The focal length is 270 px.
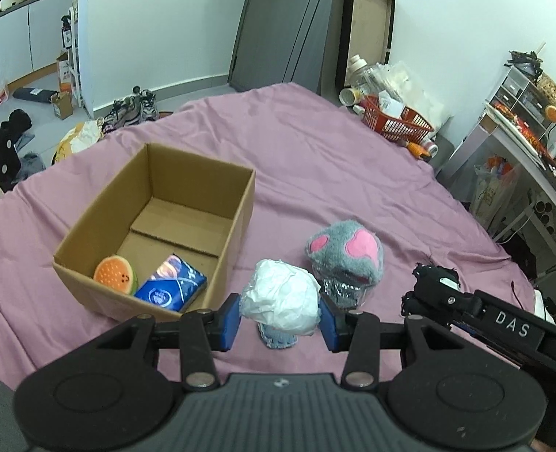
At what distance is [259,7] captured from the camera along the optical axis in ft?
3.87

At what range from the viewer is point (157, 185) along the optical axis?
0.36m

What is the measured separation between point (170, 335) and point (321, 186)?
1.355 feet

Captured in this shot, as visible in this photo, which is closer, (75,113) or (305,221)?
(305,221)

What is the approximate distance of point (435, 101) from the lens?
0.86 m

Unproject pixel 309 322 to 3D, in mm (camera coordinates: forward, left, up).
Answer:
(126, -15, -46)

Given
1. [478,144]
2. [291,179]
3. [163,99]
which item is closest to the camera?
[291,179]

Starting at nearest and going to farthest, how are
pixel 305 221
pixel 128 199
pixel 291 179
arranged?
1. pixel 128 199
2. pixel 305 221
3. pixel 291 179

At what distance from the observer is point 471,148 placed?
21.92 inches

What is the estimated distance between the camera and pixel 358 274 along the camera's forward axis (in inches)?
11.43

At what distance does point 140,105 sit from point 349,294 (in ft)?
4.43

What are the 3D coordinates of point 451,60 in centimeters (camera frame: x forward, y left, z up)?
(74.0, -66.0, 64.2)

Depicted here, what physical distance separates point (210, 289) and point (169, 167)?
0.20 metres

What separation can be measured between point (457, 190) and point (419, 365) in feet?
3.84

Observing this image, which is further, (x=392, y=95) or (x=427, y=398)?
(x=392, y=95)

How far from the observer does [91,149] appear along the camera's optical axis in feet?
1.30

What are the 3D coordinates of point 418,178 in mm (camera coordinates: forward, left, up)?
(565, -324, 113)

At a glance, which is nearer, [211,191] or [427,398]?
[427,398]

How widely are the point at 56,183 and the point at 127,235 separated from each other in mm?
194

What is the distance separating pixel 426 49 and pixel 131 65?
54.10 inches

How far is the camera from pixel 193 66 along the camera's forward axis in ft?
4.47

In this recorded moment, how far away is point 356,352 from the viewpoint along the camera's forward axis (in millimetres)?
71

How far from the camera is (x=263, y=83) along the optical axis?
57.34 inches
